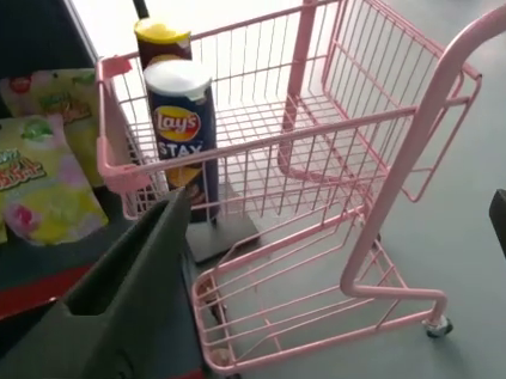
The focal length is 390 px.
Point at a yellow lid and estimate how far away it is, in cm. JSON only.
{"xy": [154, 31], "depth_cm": 48.2}
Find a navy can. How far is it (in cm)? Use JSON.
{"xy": [178, 79], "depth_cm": 40.2}
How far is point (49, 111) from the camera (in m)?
0.65
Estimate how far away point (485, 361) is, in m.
1.06
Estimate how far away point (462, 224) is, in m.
1.35
